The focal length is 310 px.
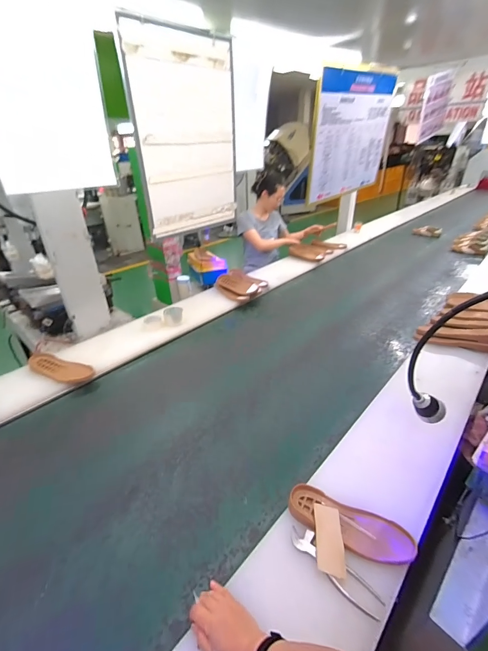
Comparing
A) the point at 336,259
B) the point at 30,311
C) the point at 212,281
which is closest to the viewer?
the point at 30,311

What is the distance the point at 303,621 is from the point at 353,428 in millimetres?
473

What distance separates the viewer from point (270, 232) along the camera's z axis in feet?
8.216

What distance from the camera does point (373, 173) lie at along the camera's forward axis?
1.581m

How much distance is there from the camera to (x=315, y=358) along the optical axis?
4.436 feet

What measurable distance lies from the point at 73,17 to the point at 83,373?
3.300 feet

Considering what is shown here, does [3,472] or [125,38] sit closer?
[125,38]

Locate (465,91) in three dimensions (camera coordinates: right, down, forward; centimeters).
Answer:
(143.3, -151.4, 200.4)

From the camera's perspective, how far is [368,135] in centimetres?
141.1

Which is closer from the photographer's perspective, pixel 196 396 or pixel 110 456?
pixel 110 456

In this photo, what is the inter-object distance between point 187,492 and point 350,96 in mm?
1489

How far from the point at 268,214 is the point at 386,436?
197.3 cm

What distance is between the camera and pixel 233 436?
976 mm

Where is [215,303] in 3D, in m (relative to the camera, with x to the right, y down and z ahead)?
(-0.150, -0.116, 1.651)

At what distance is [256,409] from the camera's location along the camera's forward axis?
3.550 ft

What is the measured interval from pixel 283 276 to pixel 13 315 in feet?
5.503

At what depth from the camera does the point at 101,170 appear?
25.77 inches

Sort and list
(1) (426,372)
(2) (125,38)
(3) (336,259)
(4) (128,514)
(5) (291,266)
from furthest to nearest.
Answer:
1. (3) (336,259)
2. (5) (291,266)
3. (1) (426,372)
4. (4) (128,514)
5. (2) (125,38)

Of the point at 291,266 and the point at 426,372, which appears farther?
the point at 291,266

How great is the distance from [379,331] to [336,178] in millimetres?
734

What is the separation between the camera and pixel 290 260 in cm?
232.9

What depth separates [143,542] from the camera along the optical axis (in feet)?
2.365

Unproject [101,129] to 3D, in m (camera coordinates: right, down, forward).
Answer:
(-0.290, -0.397, 0.627)
